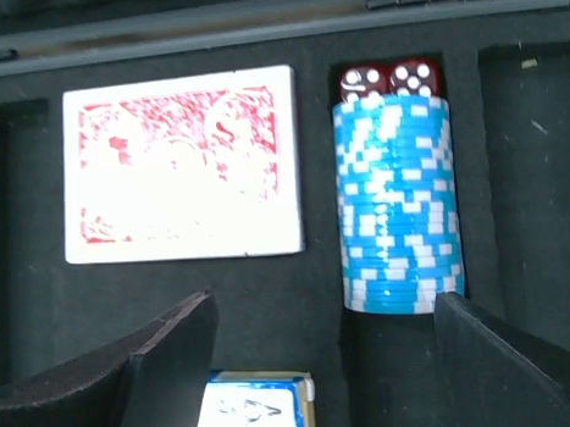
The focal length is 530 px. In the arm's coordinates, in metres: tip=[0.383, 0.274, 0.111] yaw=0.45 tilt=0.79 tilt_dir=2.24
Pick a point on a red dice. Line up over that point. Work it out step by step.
Red dice: at (415, 73)
Where the gripper would land: (343, 281)
Gap right in the picture ≈ 0.025 m
Gap up in the picture ≈ 0.069 m
Picture right, in the arm's axes = (cos(yaw), sin(yaw)) = (cos(0.45), sin(0.45)) = (0.900, 0.435)
Picture up, in the arm's axes = (-sin(yaw), cos(yaw)) = (-0.435, 0.900)
Move = gap right × picture right + gap up × picture up = 0.025 × (0.900, 0.435) + 0.069 × (-0.435, 0.900) = (-0.008, 0.073) m
Goal = tip + move = (0.383, 0.274) + (-0.008, 0.073) = (0.375, 0.347) m
Length of the move = √((-0.008)² + 0.073²) = 0.073 m
Lined up before the move (within 0.02 m)? 0.073 ≥ 0.02, so no
